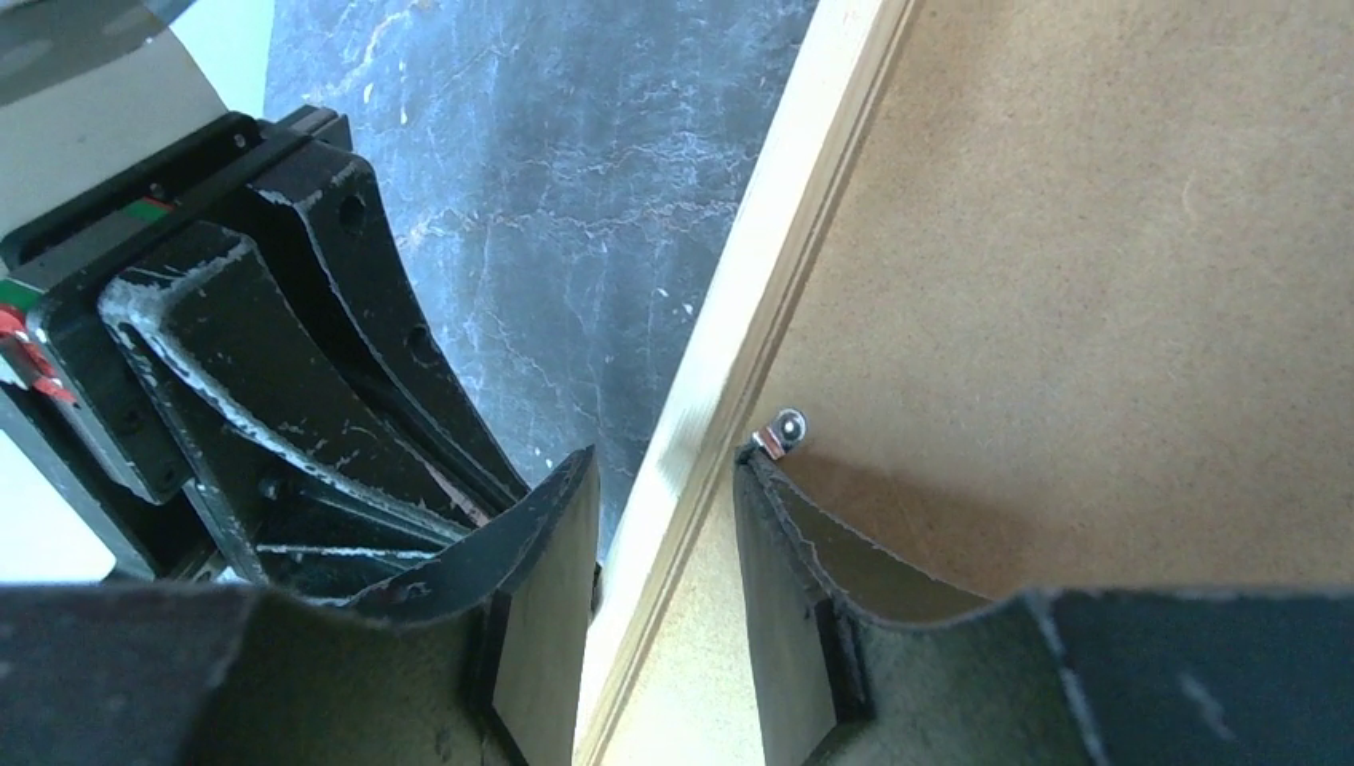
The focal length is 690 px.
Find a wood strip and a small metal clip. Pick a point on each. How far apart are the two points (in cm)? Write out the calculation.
Wood strip: at (834, 94), depth ≈ 13.0 cm
Small metal clip: at (778, 438), depth ≈ 15.0 cm
Gap in the image plane ≈ 6.7 cm
Depth gap = 15.0 - 13.0 = 2.0 cm
Straight-line distance = sqrt(gap in the image plane^2 + depth gap^2) = sqrt(6.7^2 + 2.0^2) = 7.0 cm
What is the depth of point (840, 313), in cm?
13.9
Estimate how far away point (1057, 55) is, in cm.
11.2
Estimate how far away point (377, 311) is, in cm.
14.1
